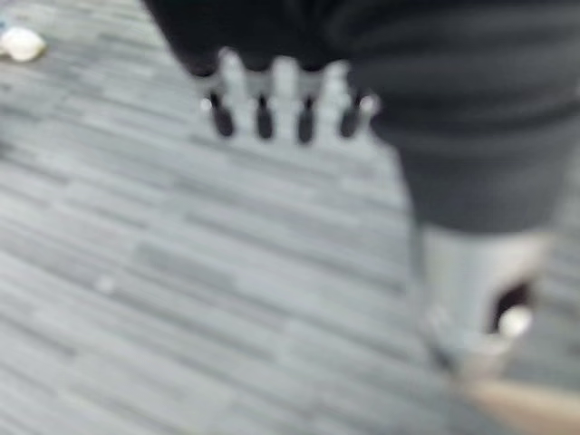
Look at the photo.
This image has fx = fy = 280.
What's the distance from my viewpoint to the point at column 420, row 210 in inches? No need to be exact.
Roughly 5 inches
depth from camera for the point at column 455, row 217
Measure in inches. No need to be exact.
Roughly 5 inches
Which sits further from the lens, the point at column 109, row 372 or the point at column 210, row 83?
The point at column 109, row 372
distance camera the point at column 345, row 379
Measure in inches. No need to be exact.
Roughly 19 inches
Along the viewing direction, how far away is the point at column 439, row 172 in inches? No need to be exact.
Roughly 4 inches
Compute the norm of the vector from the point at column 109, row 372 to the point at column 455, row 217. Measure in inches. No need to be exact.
Roughly 24 inches
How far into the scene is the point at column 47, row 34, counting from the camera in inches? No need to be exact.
Roughly 34 inches
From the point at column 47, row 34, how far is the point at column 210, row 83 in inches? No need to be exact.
Roughly 46 inches
